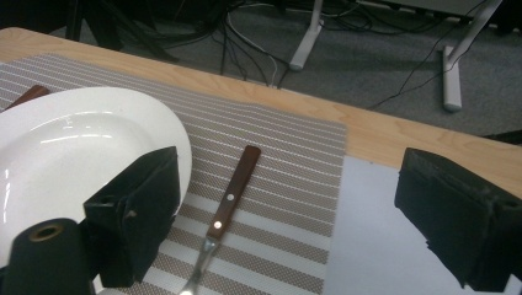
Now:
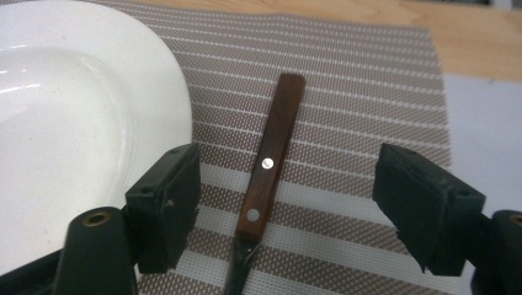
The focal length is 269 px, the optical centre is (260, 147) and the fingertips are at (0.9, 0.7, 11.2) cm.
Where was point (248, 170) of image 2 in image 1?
[219, 200]
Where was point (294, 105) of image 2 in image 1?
[252, 164]
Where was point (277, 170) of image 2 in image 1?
[235, 201]
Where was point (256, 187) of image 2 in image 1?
[222, 209]
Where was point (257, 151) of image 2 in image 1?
[226, 190]
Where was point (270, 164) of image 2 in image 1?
[231, 197]
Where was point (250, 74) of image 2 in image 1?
[229, 143]
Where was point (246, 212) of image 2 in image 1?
[214, 223]
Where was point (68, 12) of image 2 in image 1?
[124, 96]
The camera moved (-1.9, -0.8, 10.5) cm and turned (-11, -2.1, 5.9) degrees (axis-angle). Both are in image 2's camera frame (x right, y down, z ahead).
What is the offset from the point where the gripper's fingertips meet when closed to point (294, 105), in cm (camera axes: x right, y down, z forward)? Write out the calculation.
In image 1: (252, 164)
Lens distortion: small
Without the rotation = (252, 164) rotated by (11, 2.1, -5.9) degrees = (261, 112)
Shift in x = 261 - 294 = -33 px
Pixels from centre = 261 - 260 = 1 px
Depth = (focal length * move right - pixels from centre * move ahead) / shift = (269 * (-1.9) - 1 * 10.5) / (-33) = (-511.1 - 10.5) / (-33) = -521.6 / (-33) = 15.8 cm
Right of the camera = (x - centre x) * depth / focal length = (294 - 260) * 15.8 / 269 = 2.0 cm
Down from the camera = (y - centre y) * depth / focal length = (105 - 147) * 15.8 / 269 = -2.5 cm
Offset = (right, down, depth) - fingertips = (2.0, -2.5, 15.8) - (0.9, 0.7, 11.2) = (1.1, -3.2, 4.6) cm
Between the fingers? no
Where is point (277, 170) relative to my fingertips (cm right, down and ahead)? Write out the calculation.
In image 1: (235, 201)
Lens distortion: small
Without the rotation = (235, 201) rotated by (11, 2.1, -5.9) degrees = (248, 150)
Shift in x = 248 - 277 = -29 px
Pixels from centre = 248 - 260 = -12 px
Depth = (focal length * move right - pixels from centre * move ahead) / shift = (269 * (-1.9) - (-12) * 10.5) / (-29) = (-511.1 - (-126)) / (-29) = -385.1 / (-29) = 13.3 cm
Right of the camera = (x - centre x) * depth / focal length = (277 - 260) * 13.3 / 269 = 0.8 cm
Down from the camera = (y - centre y) * depth / focal length = (170 - 147) * 13.3 / 269 = 1.1 cm
Offset = (right, down, depth) - fingertips = (0.8, 1.1, 13.3) - (0.9, 0.7, 11.2) = (-0.1, 0.4, 2.1) cm
Between the fingers? no
